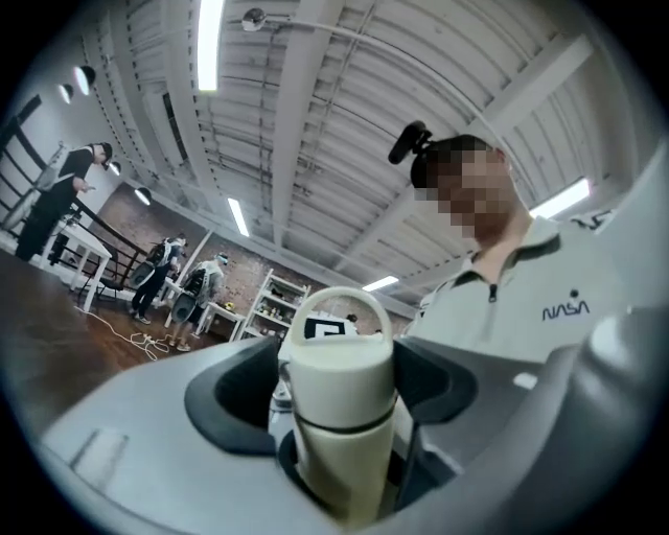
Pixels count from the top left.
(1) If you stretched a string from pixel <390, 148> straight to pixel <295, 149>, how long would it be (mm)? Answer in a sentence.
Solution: Measured point to point, pixel <390, 148> and pixel <295, 149> are 1119 millimetres apart.
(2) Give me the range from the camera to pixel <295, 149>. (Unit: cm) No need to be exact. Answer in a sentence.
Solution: The camera is separated from pixel <295, 149> by 167 centimetres.
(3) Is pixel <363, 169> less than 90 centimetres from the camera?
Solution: Nope
